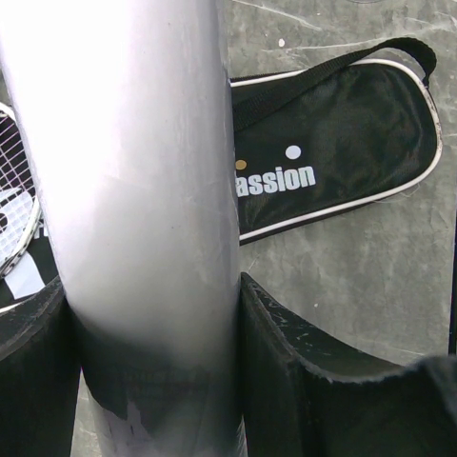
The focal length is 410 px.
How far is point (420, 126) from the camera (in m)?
0.271
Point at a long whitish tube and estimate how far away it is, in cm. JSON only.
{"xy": [116, 75], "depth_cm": 8.2}
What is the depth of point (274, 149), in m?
0.300
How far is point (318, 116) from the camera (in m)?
0.296
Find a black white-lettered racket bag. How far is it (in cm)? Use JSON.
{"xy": [338, 128], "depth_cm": 29.0}
